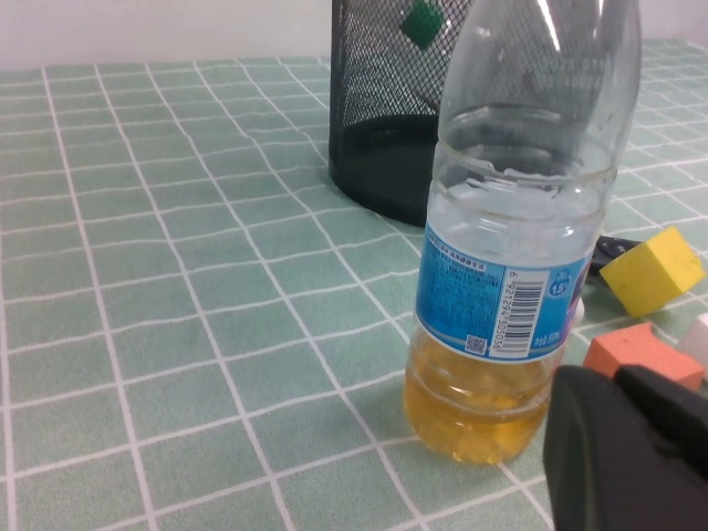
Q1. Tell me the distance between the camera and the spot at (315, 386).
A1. 0.322m

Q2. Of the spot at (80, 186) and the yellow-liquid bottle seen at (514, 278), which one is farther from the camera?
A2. the spot at (80, 186)

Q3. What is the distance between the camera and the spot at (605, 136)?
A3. 0.212m

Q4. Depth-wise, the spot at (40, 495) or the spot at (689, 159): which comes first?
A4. the spot at (40, 495)

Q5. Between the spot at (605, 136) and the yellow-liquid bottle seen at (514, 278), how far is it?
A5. 0.054m

